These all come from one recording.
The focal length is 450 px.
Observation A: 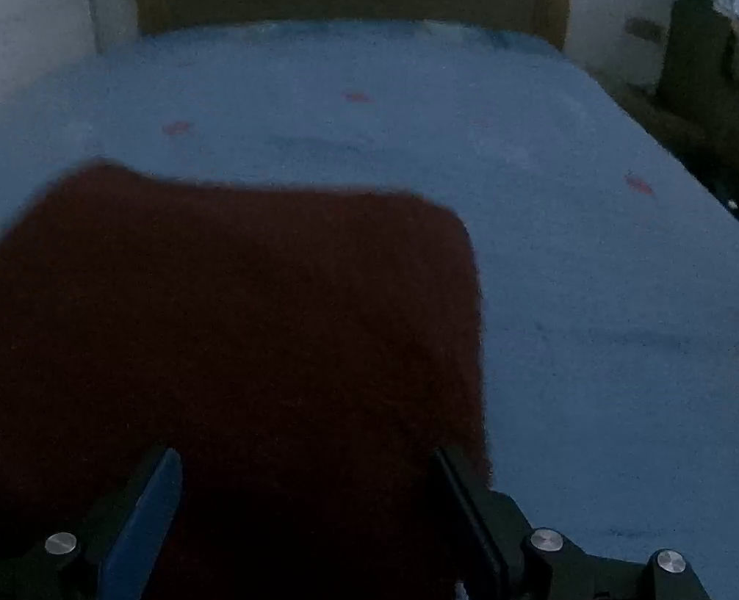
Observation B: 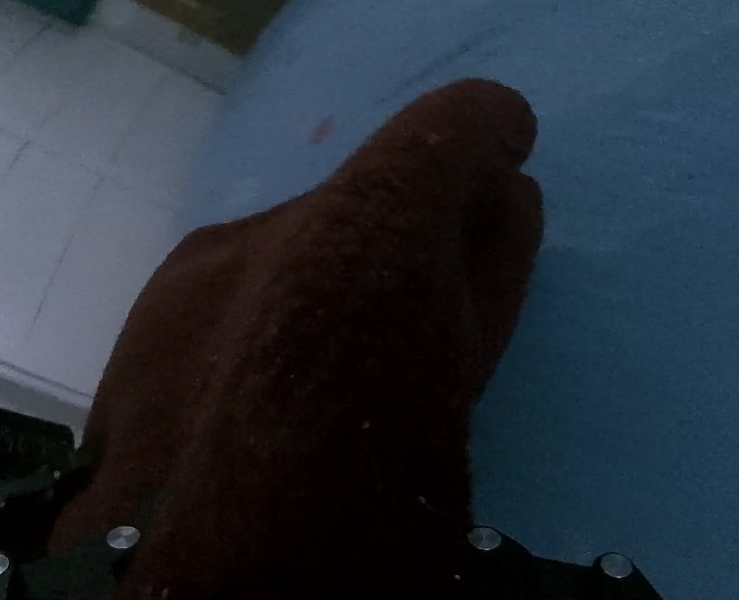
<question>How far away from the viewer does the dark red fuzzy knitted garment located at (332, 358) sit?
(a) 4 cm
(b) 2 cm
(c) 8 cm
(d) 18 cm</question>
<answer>(c) 8 cm</answer>
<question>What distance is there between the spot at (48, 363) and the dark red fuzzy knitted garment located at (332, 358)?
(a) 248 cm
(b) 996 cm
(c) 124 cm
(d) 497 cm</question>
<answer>(c) 124 cm</answer>
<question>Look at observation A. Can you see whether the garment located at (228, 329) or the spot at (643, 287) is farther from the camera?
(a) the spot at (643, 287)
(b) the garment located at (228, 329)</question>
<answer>(a) the spot at (643, 287)</answer>
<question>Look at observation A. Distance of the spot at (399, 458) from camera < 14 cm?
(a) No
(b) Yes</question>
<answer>(b) Yes</answer>
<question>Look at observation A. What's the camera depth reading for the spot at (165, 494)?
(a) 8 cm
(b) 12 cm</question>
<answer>(a) 8 cm</answer>
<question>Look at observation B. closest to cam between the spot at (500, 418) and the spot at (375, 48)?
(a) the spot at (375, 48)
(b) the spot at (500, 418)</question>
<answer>(b) the spot at (500, 418)</answer>
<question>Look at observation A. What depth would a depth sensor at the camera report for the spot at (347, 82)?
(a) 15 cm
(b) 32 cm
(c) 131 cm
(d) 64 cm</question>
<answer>(d) 64 cm</answer>
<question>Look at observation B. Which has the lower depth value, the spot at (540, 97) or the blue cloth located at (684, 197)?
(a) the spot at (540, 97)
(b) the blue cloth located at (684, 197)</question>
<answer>(b) the blue cloth located at (684, 197)</answer>
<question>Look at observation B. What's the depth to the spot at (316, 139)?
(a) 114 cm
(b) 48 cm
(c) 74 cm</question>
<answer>(b) 48 cm</answer>
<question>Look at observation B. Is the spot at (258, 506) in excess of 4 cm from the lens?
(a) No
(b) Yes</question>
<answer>(b) Yes</answer>
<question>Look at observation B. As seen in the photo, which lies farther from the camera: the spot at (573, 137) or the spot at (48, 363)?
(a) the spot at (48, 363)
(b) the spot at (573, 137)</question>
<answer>(a) the spot at (48, 363)</answer>
